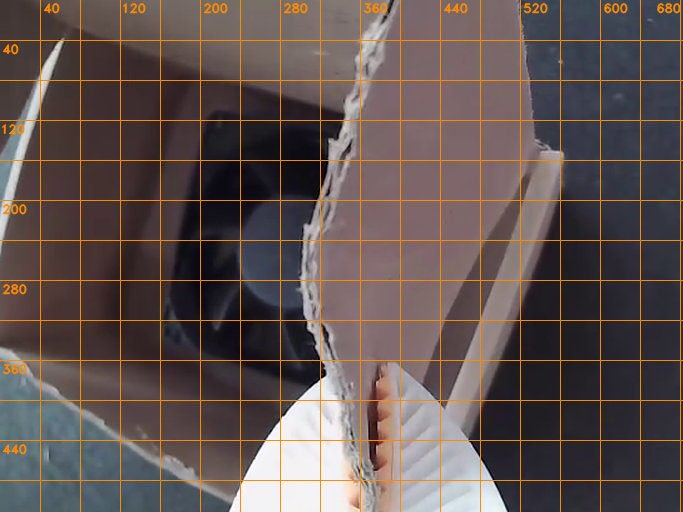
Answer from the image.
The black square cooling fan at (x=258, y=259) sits 9.9 inches from the camera.
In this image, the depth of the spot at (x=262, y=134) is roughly 10.1 inches.
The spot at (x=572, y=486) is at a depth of 9.6 inches.
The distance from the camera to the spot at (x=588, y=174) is 9.7 inches.
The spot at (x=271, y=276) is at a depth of 9.8 inches.
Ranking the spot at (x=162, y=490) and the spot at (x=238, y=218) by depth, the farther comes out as the spot at (x=162, y=490).
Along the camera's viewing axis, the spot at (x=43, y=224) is 9.5 inches out.
